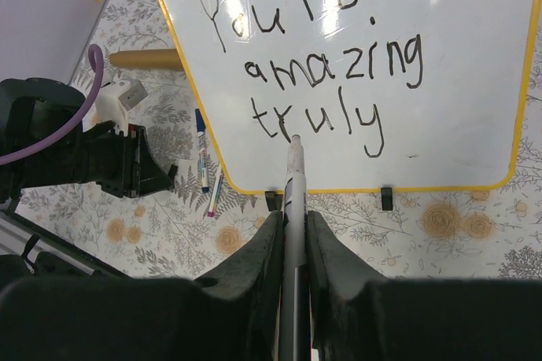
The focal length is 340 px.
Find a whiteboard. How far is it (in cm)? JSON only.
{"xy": [399, 54], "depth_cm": 32.5}
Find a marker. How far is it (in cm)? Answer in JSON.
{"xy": [202, 167], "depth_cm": 53.0}
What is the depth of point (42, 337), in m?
0.030
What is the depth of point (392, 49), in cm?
32.4
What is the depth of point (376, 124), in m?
0.372
